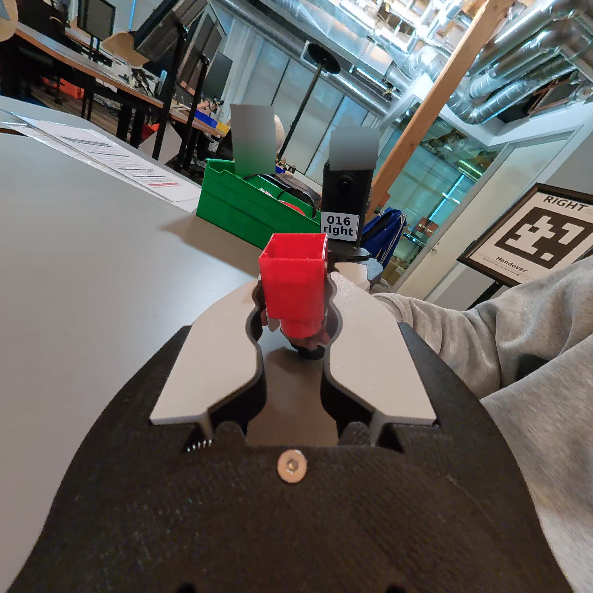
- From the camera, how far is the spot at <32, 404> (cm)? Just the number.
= 13.4
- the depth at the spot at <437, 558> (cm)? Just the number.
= 3.9
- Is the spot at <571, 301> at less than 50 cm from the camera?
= yes
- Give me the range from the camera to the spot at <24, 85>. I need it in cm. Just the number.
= 213.9
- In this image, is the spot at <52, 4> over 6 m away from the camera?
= no
